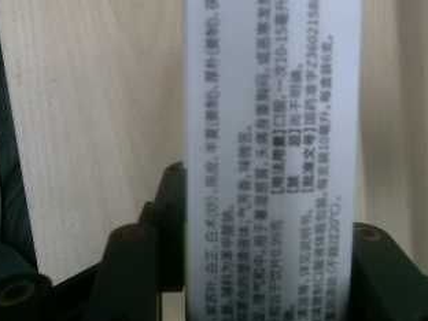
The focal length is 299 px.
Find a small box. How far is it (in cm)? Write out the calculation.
Location: (273, 158)
Edge pixels: (185, 164), (354, 164)
Apparent size = 354 - 185 = 169 px
Actual size: about 3.4 cm
Distance = focal length * actual size / apparent size = 299 * 3.4 / 169 = 6.0 cm
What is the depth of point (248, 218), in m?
0.061
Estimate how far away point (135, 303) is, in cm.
5.5
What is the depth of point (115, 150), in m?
0.139
